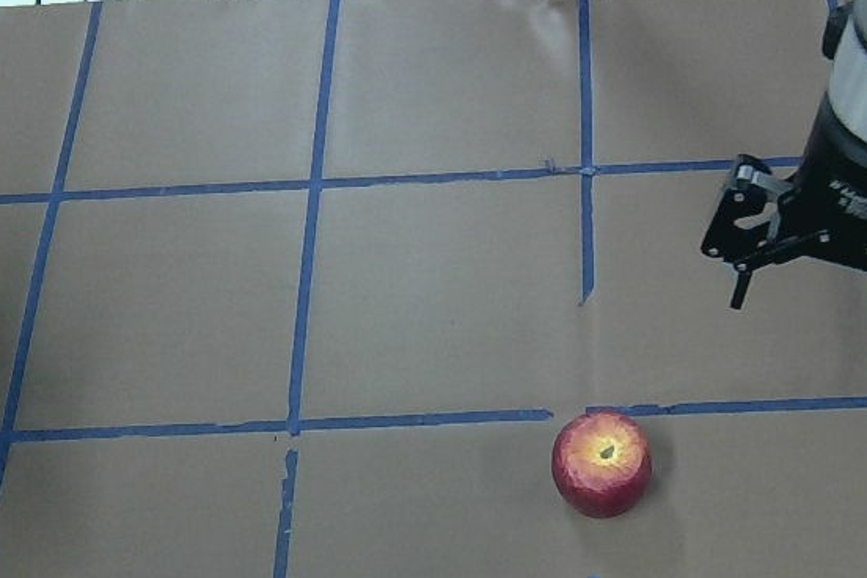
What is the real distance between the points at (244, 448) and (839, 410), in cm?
47.9
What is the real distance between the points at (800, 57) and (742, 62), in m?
0.053
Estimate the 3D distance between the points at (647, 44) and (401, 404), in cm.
42.8
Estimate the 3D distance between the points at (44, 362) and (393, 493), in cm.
33.5
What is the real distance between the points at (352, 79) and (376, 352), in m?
0.298
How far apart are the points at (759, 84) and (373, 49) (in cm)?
36.8
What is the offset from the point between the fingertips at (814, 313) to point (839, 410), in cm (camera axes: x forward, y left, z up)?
20.2, -6.5, -5.6
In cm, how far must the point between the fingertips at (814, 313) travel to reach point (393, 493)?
37.0
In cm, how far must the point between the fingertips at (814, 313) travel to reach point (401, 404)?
37.2
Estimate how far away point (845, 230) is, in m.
0.548
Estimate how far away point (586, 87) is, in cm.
102.1
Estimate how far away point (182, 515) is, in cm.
86.6
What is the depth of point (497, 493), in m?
0.863
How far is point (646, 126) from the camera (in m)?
0.999
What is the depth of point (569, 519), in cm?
84.5
